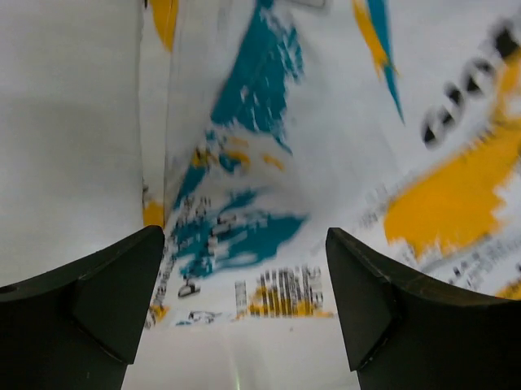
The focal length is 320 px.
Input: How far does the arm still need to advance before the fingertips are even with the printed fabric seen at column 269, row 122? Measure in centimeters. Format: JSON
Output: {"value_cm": 5.5}
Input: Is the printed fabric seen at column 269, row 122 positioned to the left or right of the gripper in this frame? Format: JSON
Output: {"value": "right"}
